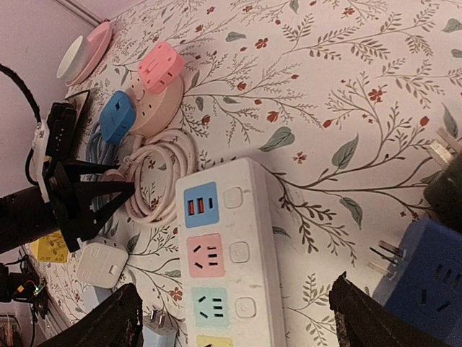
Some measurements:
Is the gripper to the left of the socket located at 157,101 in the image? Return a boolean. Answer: False
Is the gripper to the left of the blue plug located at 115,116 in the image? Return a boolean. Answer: False
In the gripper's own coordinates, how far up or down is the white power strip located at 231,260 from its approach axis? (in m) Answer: It's 0.05 m down in the gripper's frame.
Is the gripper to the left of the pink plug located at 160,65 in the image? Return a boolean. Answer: False
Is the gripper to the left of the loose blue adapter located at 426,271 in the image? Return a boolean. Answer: True
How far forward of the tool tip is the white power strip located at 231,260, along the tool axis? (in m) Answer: Around 0.07 m forward.
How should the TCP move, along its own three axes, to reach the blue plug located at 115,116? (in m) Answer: Go 0.14 m left, 0.03 m up and 0.22 m forward.
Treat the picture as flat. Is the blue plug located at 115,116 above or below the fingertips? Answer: In the picture, the blue plug located at 115,116 is above the fingertips.
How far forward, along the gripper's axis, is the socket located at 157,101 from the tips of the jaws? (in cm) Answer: The socket located at 157,101: 22 cm.
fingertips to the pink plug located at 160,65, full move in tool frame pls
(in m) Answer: In the end effector's own frame, reaching the pink plug located at 160,65 takes a move of 0.08 m left, 0.09 m up and 0.23 m forward.
